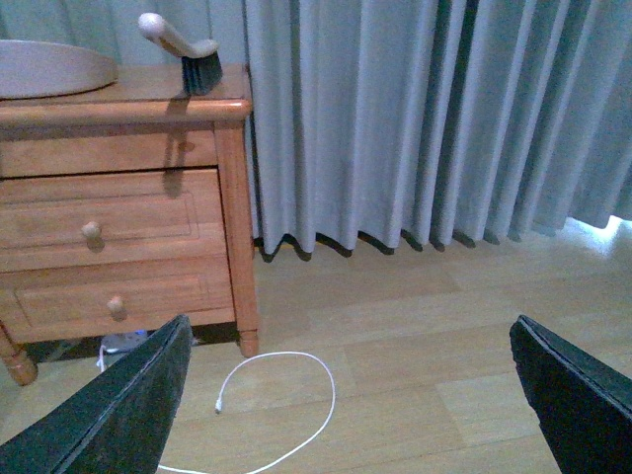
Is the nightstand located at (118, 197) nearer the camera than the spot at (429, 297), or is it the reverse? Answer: the nightstand located at (118, 197)
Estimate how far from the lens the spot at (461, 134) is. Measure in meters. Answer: roughly 0.913 m
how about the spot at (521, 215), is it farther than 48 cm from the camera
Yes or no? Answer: yes
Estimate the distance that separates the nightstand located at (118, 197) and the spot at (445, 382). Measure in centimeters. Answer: roughly 67.8 cm
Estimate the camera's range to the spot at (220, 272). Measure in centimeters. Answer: roughly 65.9 cm
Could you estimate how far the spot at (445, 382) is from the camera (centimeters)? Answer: roughly 77.9 cm
